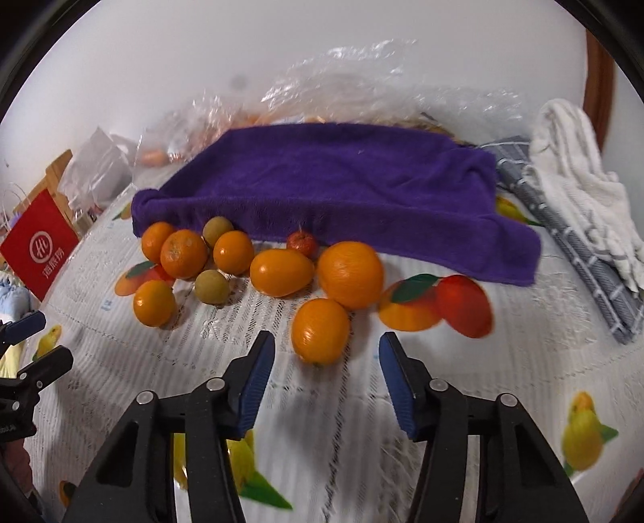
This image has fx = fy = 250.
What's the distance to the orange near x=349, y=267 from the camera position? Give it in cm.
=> Around 13.5 cm.
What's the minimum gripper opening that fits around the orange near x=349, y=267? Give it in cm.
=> Around 3.8 cm.
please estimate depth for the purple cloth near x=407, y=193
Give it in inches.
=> Around 9.0 in.
